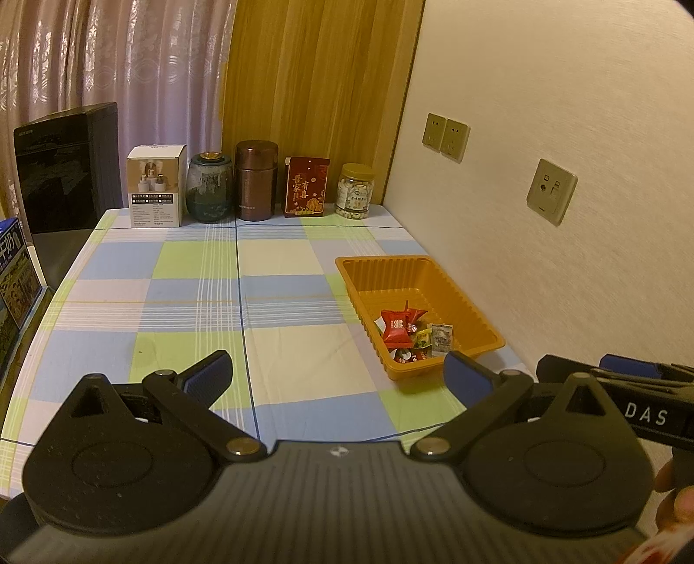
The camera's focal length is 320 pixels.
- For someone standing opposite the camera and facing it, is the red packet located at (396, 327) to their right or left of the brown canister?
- Left
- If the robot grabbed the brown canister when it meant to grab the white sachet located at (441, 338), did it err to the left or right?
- Left
